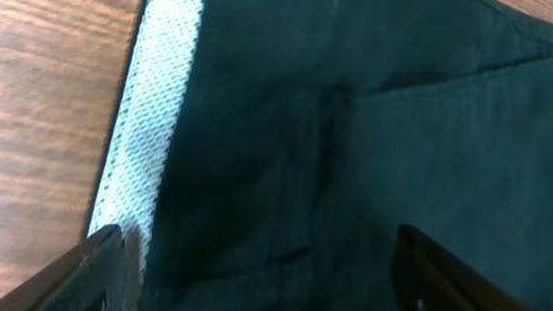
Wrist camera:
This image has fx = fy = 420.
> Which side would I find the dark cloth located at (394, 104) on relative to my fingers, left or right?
Right.
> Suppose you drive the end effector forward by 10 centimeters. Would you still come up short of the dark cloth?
No.
